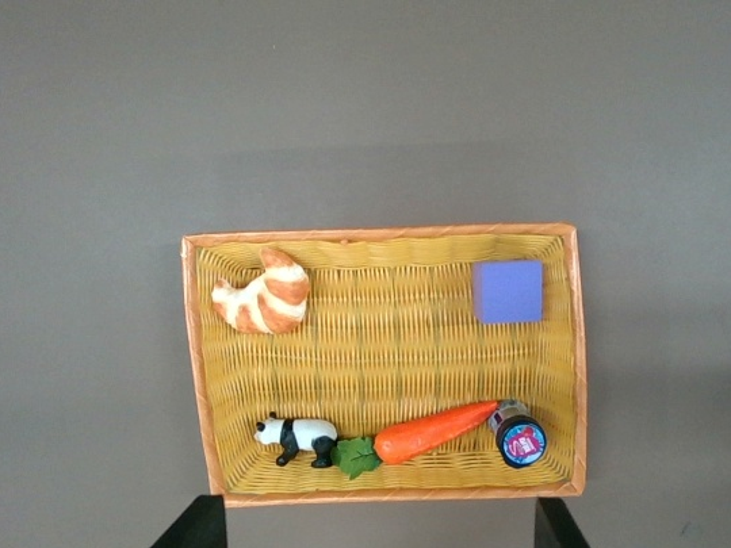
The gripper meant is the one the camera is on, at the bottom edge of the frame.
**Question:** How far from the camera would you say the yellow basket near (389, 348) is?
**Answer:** Depth: 59.3 cm.

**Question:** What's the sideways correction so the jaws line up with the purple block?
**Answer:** That's 10.3 cm to the right.

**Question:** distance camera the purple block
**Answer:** It's about 52.3 cm away.

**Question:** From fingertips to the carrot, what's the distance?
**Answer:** I estimate 41.0 cm.

